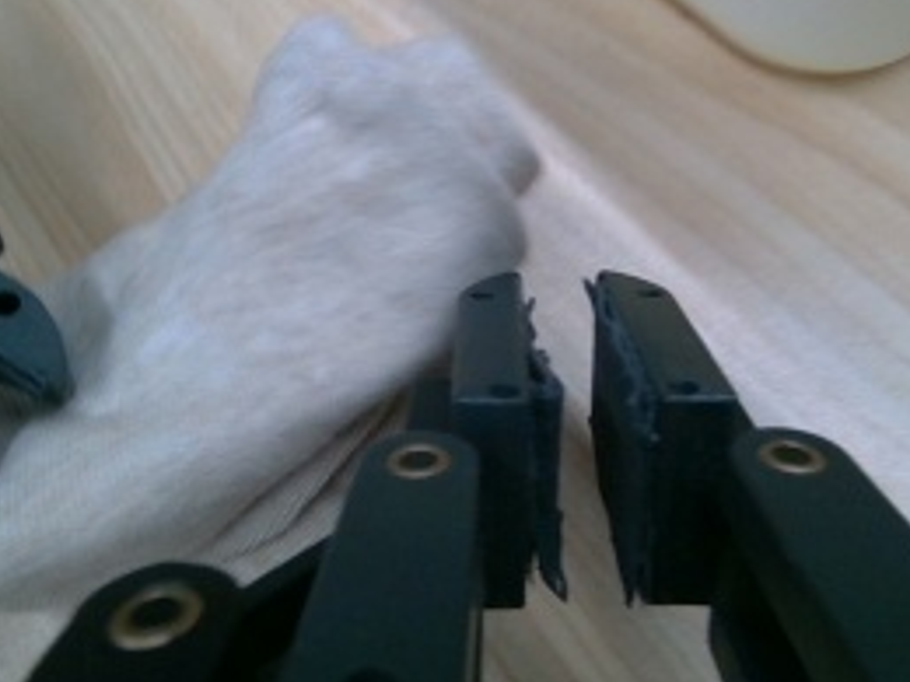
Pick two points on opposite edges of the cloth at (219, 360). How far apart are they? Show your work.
True size ≈ 7.5 cm
Endpoints: (45, 607), (447, 39)
Apparent size = √((447 - 45)² + (607 - 39)²) = 696 px
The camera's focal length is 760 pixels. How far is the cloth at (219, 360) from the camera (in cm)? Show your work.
Distance from the camera = focal length × true size / apparent size = 760 × 7.5 / 696 = 8.2 cm
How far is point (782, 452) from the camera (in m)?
0.064
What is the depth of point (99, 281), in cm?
10.0
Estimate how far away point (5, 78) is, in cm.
15.9
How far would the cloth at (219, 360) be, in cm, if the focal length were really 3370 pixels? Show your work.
Distance from the camera = focal length × true size / apparent size = 3370 × 7.5 / 696 = 36.3 cm
